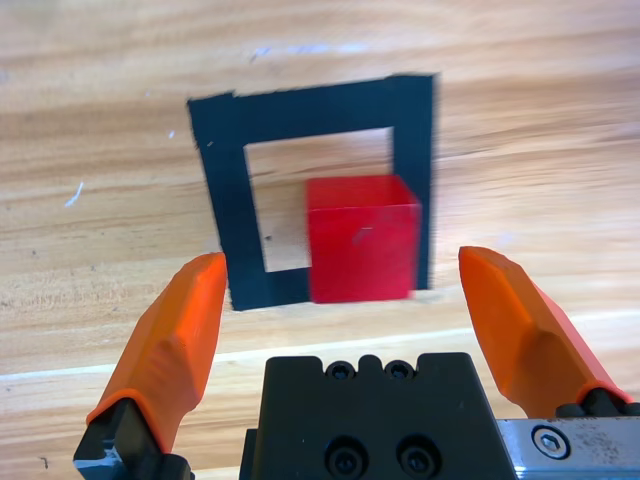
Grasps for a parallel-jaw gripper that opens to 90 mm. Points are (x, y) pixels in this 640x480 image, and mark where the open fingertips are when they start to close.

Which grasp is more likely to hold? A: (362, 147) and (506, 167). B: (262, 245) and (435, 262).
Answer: B

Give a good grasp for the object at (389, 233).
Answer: [[282, 228], [422, 223]]

